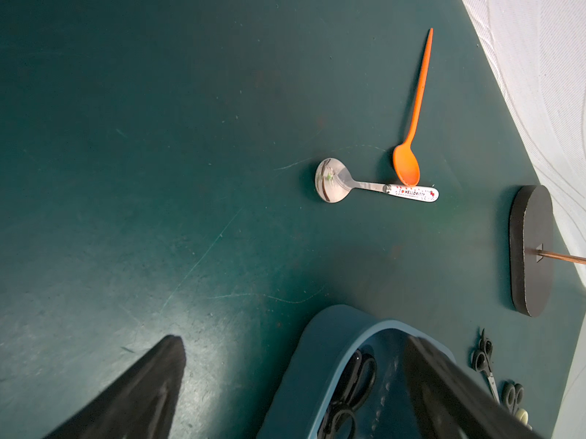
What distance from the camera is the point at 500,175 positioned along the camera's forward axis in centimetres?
37.3

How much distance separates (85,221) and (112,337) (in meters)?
0.070

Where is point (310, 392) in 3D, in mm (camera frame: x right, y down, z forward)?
(12, 113, 174)

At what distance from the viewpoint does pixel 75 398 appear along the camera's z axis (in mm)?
152

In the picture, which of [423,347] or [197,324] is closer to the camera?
[423,347]

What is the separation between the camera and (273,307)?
8.22 inches

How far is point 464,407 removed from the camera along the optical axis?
0.219 feet

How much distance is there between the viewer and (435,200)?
0.287m

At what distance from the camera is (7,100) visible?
128 millimetres

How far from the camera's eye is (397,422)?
0.835 feet

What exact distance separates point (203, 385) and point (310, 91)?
0.235 meters

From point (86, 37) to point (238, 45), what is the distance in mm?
90

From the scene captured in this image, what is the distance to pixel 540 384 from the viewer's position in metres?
0.510

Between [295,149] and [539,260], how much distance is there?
48.3cm

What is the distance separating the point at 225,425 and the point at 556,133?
1.907 ft

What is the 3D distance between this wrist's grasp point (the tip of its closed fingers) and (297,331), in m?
0.134

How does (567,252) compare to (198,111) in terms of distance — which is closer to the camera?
(198,111)

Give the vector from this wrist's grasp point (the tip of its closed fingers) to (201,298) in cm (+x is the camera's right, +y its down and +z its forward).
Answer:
(-6.8, 0.6, 8.5)

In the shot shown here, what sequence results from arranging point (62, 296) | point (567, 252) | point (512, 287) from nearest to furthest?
point (62, 296) → point (512, 287) → point (567, 252)

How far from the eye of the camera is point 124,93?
0.492ft

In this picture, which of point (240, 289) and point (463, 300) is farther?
point (463, 300)

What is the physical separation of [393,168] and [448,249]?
0.142 metres

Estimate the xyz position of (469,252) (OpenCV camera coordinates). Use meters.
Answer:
(0.251, 0.044, 0.348)

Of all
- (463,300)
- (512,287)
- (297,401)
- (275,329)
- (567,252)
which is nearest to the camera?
(297,401)

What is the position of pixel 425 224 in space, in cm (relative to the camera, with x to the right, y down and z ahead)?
(16.0, 0.5, 29.7)

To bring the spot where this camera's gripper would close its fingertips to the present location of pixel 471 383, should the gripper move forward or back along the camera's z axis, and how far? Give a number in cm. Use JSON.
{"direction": "back", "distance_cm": 2.5}

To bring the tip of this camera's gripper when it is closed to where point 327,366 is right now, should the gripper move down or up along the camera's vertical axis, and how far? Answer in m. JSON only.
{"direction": "down", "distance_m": 0.047}
